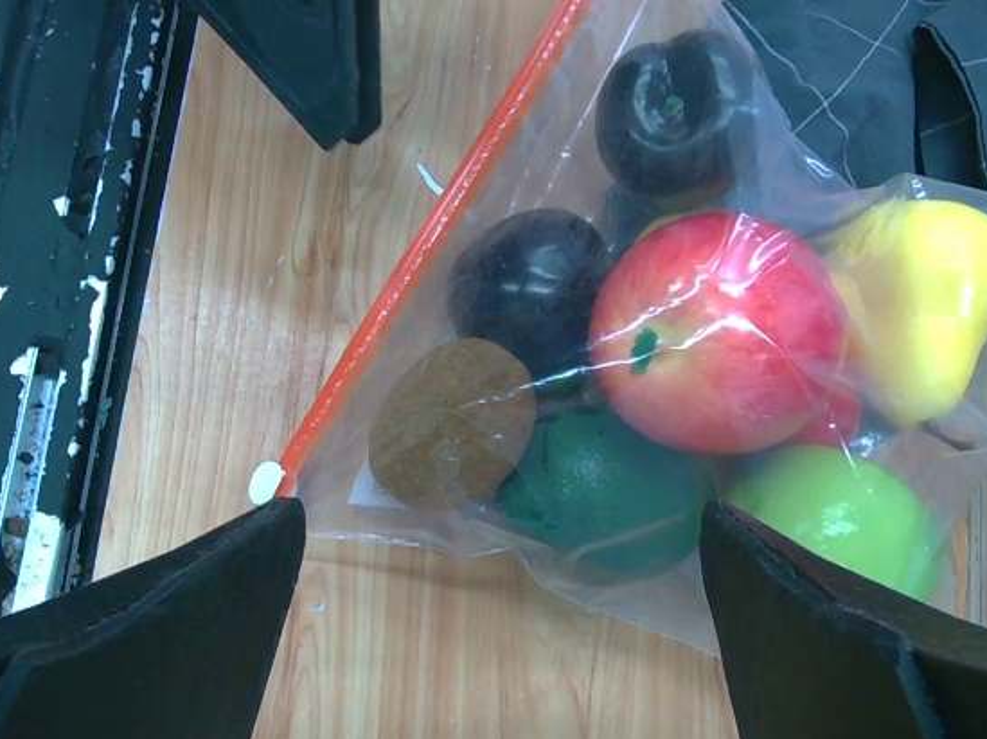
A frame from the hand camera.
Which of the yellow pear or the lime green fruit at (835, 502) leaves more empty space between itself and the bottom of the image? The yellow pear.
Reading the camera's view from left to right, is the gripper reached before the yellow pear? Yes.
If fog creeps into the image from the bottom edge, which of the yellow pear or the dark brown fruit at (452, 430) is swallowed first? The dark brown fruit.
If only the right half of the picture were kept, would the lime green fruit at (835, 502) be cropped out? No.
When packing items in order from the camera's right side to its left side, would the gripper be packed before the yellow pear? No.
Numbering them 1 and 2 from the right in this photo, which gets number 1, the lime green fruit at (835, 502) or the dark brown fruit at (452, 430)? The lime green fruit.
